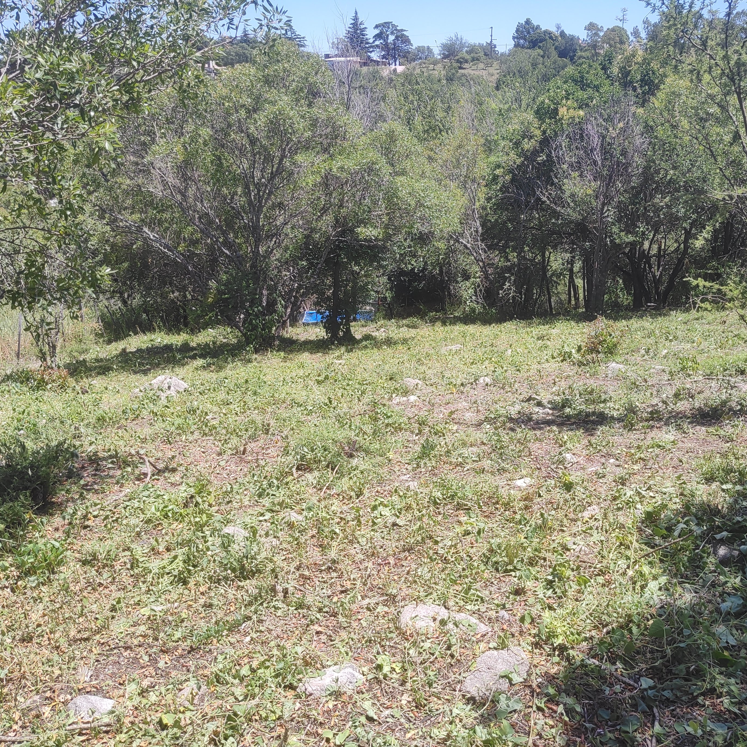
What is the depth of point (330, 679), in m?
2.597
